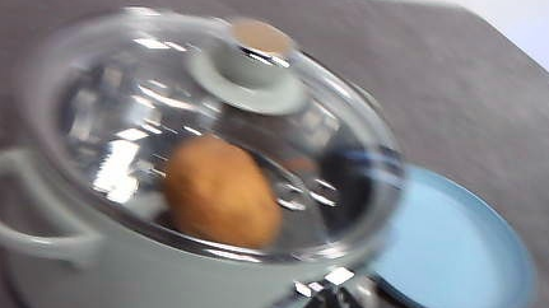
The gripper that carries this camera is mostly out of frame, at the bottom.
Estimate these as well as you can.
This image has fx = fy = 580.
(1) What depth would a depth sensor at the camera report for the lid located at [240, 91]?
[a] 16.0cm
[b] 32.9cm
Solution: b
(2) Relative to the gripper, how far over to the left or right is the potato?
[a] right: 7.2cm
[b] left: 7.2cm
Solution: b
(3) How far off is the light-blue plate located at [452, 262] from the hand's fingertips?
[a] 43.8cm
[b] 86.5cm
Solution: a
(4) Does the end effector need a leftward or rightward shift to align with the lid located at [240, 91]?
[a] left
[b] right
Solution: a
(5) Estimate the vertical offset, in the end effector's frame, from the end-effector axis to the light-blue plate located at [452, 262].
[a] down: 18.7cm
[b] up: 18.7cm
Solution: a
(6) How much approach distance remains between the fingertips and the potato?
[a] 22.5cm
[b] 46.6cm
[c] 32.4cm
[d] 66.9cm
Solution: a
